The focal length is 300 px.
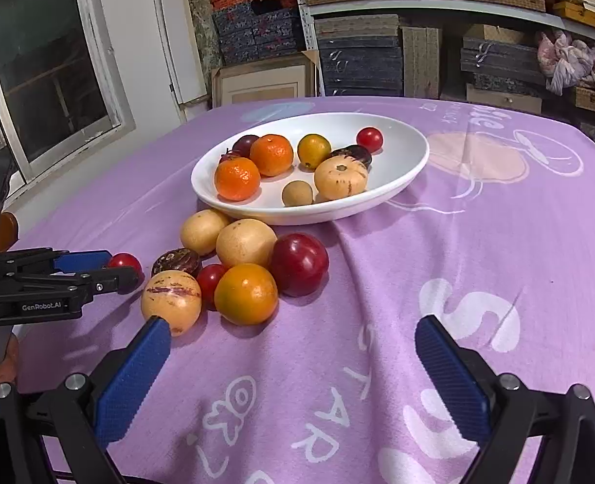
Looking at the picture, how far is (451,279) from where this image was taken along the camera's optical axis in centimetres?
18.8

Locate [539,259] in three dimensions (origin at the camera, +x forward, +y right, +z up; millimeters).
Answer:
(180, 193, -15)

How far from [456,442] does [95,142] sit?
1570 mm

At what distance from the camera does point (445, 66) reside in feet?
3.49

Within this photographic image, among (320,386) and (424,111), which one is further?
(424,111)

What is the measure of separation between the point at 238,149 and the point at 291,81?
3.784 ft

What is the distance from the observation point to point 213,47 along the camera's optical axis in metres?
1.46

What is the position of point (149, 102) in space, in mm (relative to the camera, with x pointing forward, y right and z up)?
(1285, -763, 719)

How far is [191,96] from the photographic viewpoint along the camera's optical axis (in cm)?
147.8

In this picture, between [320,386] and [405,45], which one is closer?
[320,386]

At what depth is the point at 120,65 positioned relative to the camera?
1082mm

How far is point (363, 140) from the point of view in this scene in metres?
0.33

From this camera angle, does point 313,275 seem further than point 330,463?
Yes

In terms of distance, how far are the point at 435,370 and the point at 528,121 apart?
59.4 centimetres

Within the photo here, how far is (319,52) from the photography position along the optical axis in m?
1.20

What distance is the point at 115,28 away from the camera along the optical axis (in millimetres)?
965

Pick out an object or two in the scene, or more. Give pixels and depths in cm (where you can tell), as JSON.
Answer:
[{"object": "dark red plum", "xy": [299, 263], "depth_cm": 18.4}, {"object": "window", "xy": [29, 61]}, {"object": "red cherry tomato", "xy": [125, 262], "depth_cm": 22.1}, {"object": "cloth", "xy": [516, 256], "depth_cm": 18.9}, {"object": "orange-yellow tomato", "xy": [246, 293], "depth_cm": 16.9}, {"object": "white oval plate", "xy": [414, 158]}]

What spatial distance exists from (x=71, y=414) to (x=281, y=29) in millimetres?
1667
